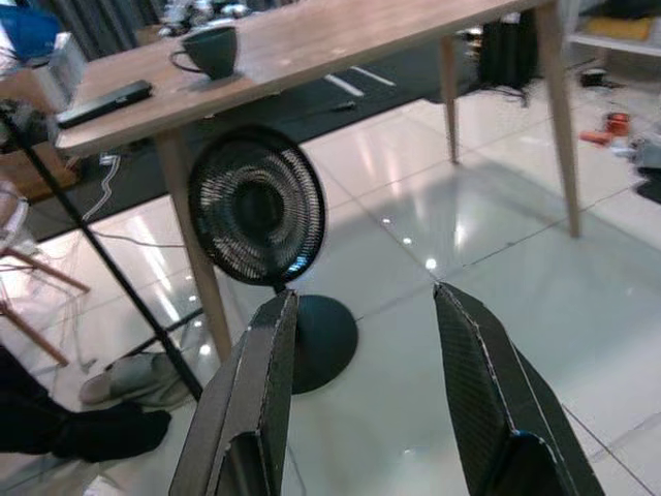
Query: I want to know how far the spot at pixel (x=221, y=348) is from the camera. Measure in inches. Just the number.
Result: 34.4
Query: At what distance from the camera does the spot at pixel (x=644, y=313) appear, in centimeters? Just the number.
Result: 95.9
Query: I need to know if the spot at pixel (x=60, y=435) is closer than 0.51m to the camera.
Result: No
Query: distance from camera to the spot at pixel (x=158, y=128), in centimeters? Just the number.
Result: 60.0
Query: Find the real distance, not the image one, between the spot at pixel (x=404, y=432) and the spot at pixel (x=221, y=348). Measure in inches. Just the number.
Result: 16.3
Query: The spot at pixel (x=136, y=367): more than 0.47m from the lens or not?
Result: Yes
